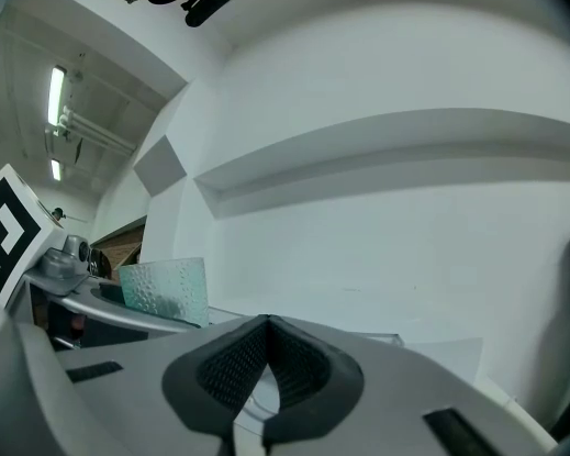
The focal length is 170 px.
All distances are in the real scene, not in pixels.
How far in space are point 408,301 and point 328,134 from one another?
50.5cm

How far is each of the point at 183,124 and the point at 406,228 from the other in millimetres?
939

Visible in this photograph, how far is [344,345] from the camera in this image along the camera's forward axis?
6.7 centimetres

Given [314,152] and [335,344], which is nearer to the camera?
[335,344]

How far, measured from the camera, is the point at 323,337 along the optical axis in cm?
7.5

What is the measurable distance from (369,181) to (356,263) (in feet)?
0.828

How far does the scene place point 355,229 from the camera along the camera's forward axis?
469 mm

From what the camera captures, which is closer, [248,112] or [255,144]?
[255,144]

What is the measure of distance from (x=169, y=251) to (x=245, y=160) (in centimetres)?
44.2

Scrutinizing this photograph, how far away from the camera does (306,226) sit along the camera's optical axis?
1.758ft

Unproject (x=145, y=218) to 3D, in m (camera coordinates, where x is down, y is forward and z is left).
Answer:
(-0.075, 0.945, 0.975)

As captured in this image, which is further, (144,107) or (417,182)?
(144,107)

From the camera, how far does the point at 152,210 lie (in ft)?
2.387

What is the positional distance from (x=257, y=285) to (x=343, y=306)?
0.291 meters

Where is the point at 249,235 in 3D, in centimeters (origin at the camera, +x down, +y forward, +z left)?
(2.9, 62.4, 13.4)

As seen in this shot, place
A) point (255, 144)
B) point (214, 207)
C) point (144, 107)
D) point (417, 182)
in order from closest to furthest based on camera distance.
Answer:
1. point (417, 182)
2. point (255, 144)
3. point (214, 207)
4. point (144, 107)

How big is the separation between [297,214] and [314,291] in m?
0.255

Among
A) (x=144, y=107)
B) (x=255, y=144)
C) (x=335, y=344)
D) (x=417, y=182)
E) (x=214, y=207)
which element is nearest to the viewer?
(x=335, y=344)

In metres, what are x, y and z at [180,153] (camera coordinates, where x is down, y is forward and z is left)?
(-0.320, 0.593, 0.436)

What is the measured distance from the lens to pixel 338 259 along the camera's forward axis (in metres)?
0.467

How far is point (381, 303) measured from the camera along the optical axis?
38.8 centimetres

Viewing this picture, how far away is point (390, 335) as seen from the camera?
156 mm

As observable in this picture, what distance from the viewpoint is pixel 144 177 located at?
2.327 ft
